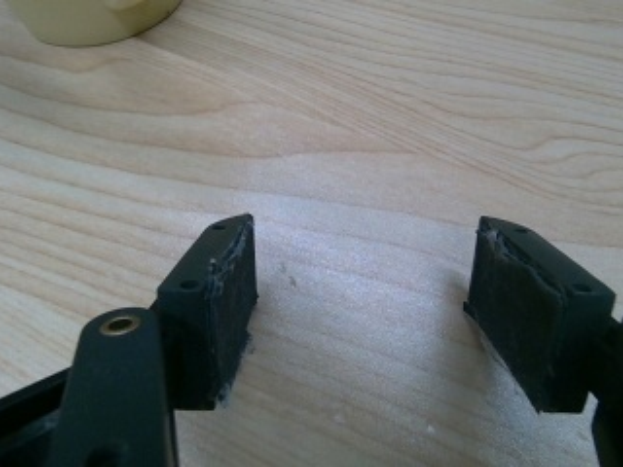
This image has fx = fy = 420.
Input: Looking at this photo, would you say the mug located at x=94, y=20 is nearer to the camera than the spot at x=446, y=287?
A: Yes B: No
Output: B: No
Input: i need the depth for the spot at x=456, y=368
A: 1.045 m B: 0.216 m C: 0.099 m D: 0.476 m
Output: C: 0.099 m
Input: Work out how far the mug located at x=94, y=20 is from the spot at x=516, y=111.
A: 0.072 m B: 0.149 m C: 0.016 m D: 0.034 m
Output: B: 0.149 m
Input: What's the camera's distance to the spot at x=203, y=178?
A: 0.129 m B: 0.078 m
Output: A: 0.129 m
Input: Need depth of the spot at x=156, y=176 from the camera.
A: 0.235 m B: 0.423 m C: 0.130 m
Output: C: 0.130 m
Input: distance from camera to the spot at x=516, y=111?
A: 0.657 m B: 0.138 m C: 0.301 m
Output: B: 0.138 m
